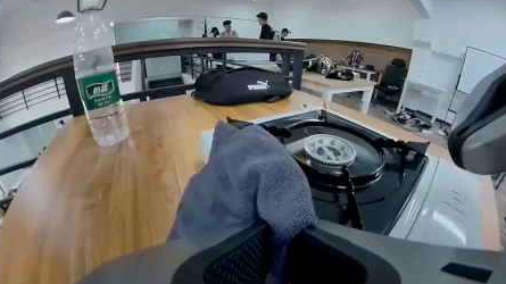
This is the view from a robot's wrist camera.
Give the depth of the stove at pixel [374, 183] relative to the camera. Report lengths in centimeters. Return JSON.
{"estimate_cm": 16.0}
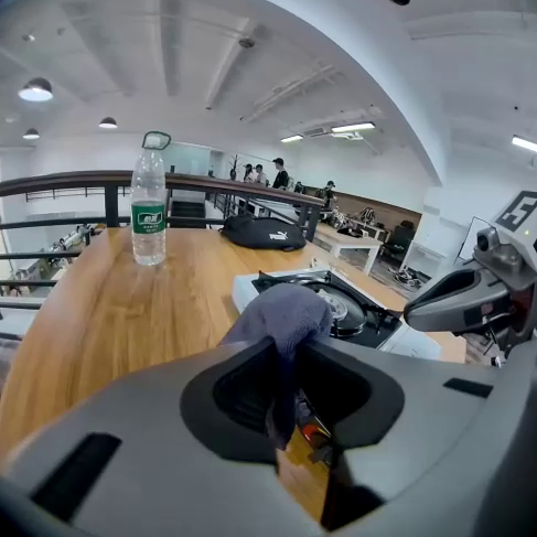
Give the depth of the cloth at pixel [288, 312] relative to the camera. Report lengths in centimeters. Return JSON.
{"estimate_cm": 9.8}
